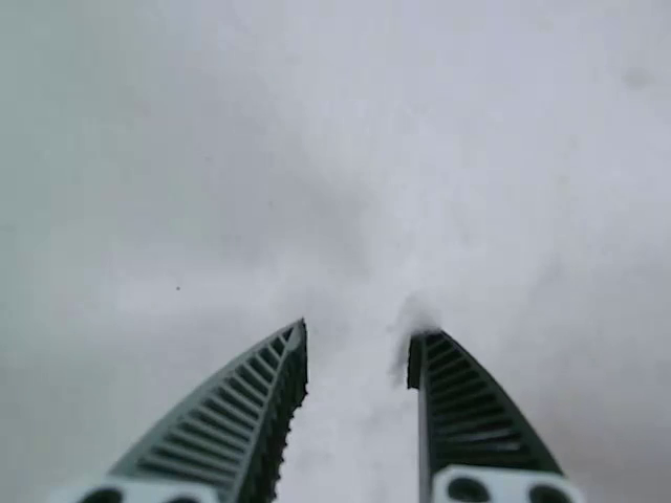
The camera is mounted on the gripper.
Compute the depth of the spot at <38, 482> in camera coordinates.
Roughly 150 millimeters
Please tell me the depth of the spot at <608, 402> as seen from the camera.
Roughly 151 millimeters
please estimate depth for the spot at <626, 94>
Roughly 130 millimeters
